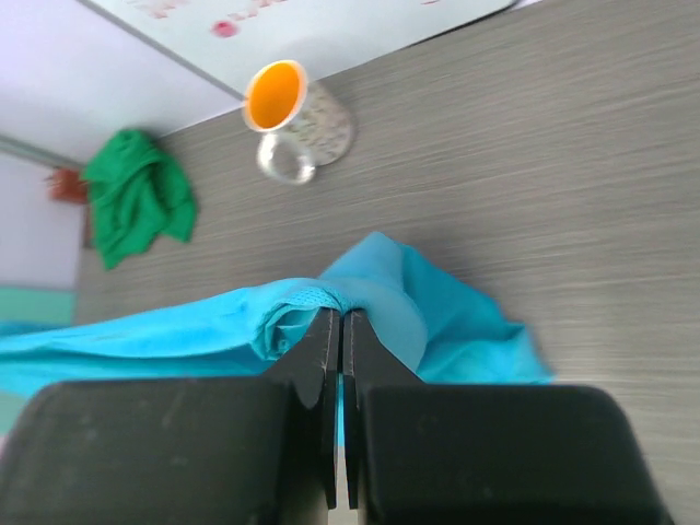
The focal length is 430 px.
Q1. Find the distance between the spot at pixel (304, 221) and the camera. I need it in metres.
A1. Looks like 0.589 metres.

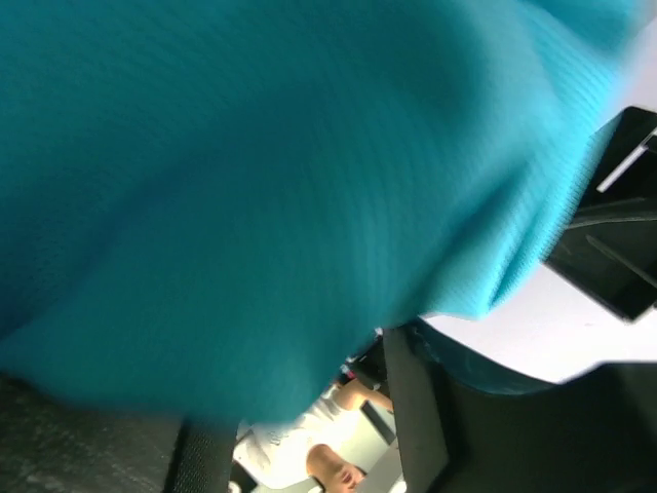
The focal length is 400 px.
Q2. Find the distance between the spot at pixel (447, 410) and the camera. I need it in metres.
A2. Looks like 0.074 metres.

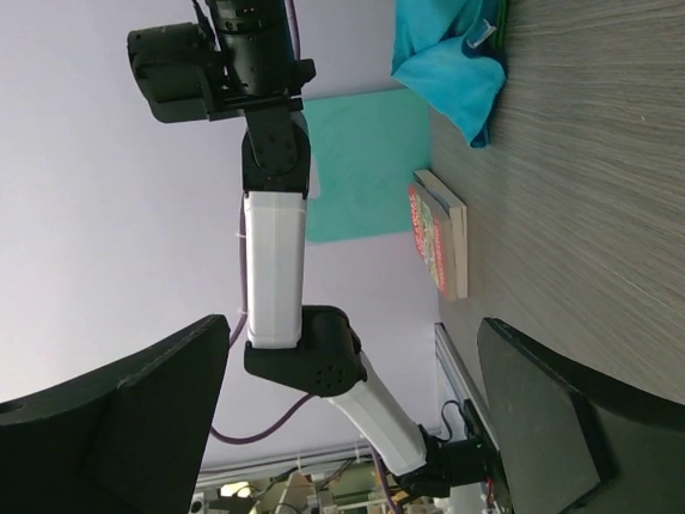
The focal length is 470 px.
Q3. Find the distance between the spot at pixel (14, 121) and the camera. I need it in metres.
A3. Looks like 0.742 metres.

